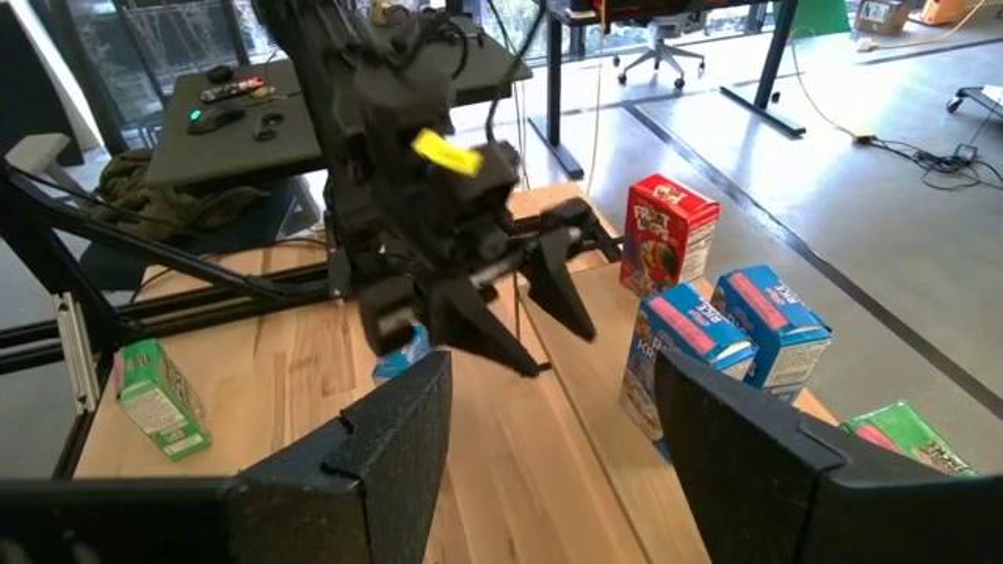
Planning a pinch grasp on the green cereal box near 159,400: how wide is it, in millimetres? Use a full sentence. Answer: The green cereal box near 159,400 is approximately 66mm in width.
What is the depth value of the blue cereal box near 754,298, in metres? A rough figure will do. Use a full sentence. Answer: The distance from the camera to the blue cereal box near 754,298 is 0.35m.
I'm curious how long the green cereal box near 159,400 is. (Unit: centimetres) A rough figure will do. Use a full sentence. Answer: The longest measurement of the green cereal box near 159,400 is around 14cm.
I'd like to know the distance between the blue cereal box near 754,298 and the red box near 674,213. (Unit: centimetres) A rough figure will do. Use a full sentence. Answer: In the real scene, the blue cereal box near 754,298 and the red box near 674,213 are separated by 12cm, point to point.
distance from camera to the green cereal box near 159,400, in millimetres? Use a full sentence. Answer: The estimated depth of the green cereal box near 159,400 from the camera is 514mm.
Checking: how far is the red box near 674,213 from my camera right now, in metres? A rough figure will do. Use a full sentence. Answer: The camera sees the red box near 674,213 at a depth of 0.45m.
